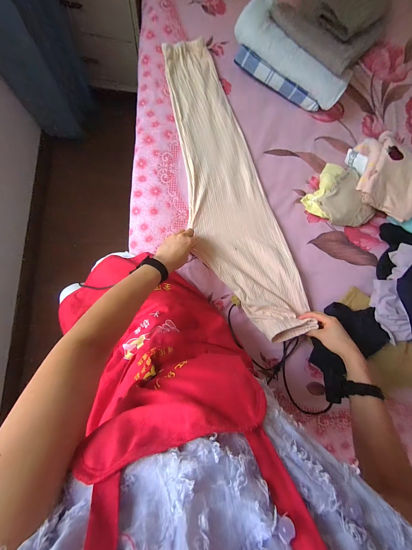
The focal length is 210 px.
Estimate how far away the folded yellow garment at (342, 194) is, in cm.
66.4
